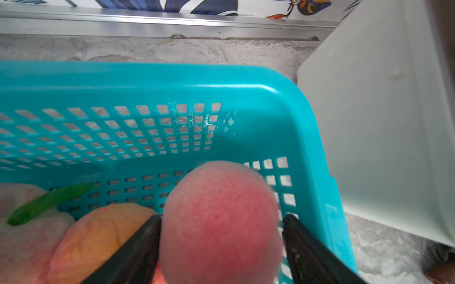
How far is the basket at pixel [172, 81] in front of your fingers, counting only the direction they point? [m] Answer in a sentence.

The along-axis distance from the fingertips to the basket at pixel [172, 81] works out to 0.019 m.

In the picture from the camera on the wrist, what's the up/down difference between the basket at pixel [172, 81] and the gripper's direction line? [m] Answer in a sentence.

Relative to where the jaws point in the wrist view, the basket at pixel [172, 81] is 0.075 m up.

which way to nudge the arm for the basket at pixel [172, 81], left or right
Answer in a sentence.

Measured against the claw, the basket at pixel [172, 81] lies left.

